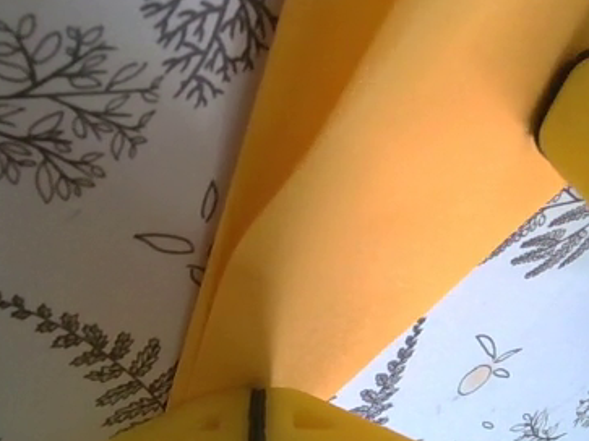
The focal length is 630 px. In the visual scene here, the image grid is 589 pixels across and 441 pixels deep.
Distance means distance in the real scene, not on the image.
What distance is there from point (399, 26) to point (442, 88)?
0.039 ft

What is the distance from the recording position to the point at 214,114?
0.066m

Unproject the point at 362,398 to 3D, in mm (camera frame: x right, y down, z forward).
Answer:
(12, 30, 112)

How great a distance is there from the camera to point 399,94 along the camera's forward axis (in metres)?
0.076

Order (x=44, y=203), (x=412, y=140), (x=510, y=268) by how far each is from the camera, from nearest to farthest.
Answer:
1. (x=44, y=203)
2. (x=412, y=140)
3. (x=510, y=268)

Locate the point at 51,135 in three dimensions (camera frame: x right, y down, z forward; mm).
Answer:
(-23, -8, 57)

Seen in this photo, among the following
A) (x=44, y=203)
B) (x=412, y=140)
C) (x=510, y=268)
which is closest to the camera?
(x=44, y=203)

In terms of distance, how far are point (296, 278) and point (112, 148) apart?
0.032m

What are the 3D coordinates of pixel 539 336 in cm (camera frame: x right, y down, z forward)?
(5.0, 2.4, 13.5)

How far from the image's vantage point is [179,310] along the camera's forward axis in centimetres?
7.8

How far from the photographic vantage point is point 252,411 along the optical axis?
0.082 meters

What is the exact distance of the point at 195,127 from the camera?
65mm

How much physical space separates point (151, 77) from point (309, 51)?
0.017 metres

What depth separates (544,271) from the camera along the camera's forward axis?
0.399ft

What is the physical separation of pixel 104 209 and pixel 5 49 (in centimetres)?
2.0

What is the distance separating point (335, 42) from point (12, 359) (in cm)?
5.0

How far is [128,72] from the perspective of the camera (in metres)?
0.058

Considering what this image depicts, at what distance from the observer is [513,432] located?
0.156 meters

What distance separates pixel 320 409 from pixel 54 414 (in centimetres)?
3.3

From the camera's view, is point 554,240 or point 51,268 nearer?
point 51,268

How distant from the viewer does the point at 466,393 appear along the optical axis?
0.432 ft

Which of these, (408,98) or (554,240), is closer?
(408,98)
